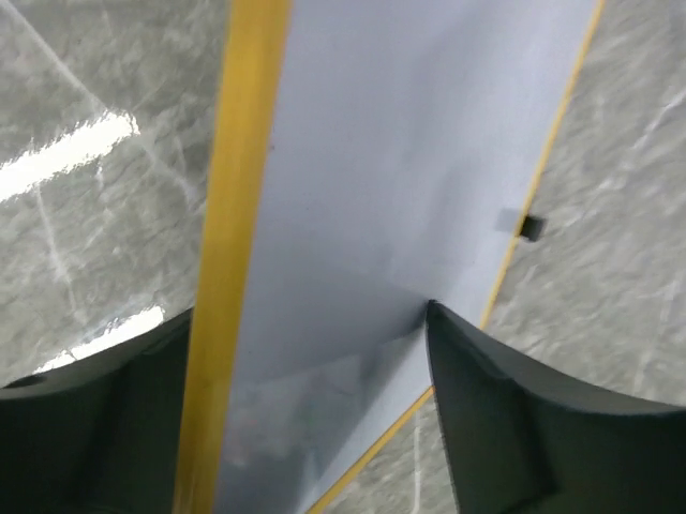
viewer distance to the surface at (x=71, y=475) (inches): 2.6
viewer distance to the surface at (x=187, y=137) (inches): 7.4
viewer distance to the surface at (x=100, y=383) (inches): 3.0
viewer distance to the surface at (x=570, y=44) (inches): 7.3
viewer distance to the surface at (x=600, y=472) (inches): 2.1
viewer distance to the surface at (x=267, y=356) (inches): 3.6
